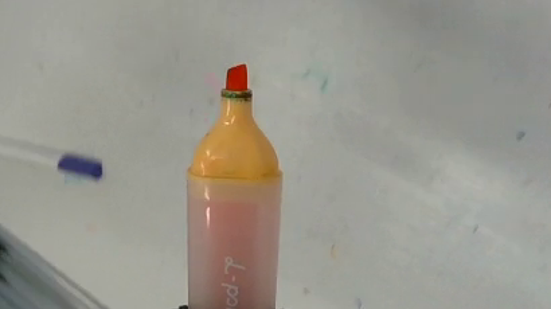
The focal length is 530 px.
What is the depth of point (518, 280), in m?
0.253
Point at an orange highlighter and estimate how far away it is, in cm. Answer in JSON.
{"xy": [233, 229], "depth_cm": 12.8}
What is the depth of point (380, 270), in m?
0.286
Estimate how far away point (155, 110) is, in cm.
32.5
